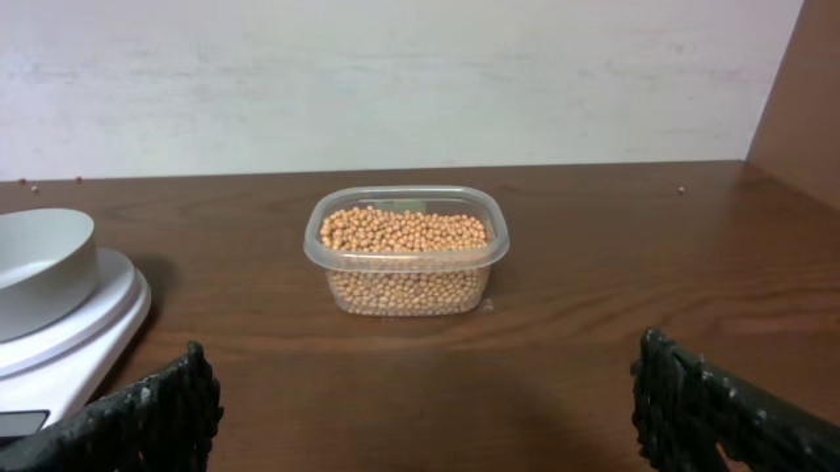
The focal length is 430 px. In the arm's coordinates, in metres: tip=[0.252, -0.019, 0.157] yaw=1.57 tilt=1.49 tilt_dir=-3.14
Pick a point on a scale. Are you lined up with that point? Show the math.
Scale: at (79, 344)
Spot straight below the gripper: below the picture
Gap right in the picture ~ -0.239 m
Gap up in the picture ~ 0.151 m
Picture right, in the arm's axes = (cos(yaw), sin(yaw)) = (cos(1.57), sin(1.57)) = (0.001, 1.000)
Picture up, in the arm's axes = (-sin(yaw), cos(yaw)) = (-1.000, 0.001)
Move = gap right * picture right + gap up * picture up = -0.239 * (0.001, 1.000) + 0.151 * (-1.000, 0.001) = (-0.151, -0.239) m
Goal = tip + move = (0.252, -0.019) + (-0.151, -0.239) = (0.101, -0.258) m
Length of the move = sqrt((-0.151)**2 + (-0.239)**2) = 0.283 m
Lined up (within 0.02 m)? 0.283 >= 0.02, so no
